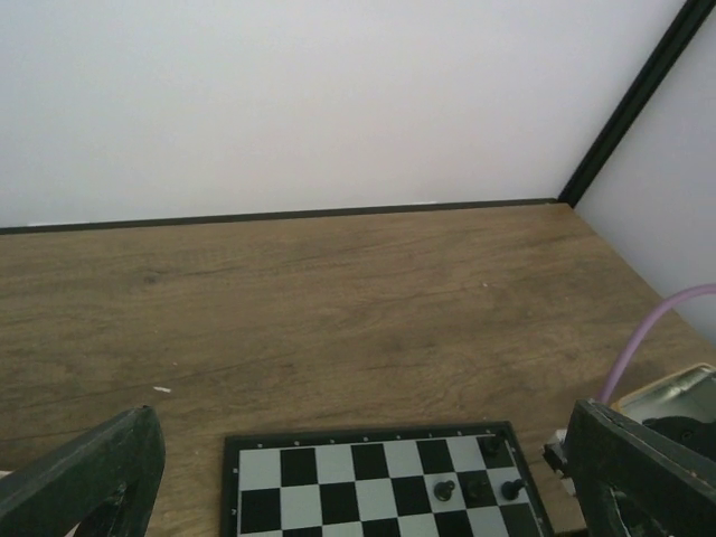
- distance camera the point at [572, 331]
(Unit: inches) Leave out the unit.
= 23.2
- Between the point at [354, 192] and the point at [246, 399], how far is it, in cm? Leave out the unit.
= 37.8
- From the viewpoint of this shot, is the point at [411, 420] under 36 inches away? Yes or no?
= yes
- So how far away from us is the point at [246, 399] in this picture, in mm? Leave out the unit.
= 423
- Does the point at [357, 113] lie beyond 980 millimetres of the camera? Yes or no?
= no
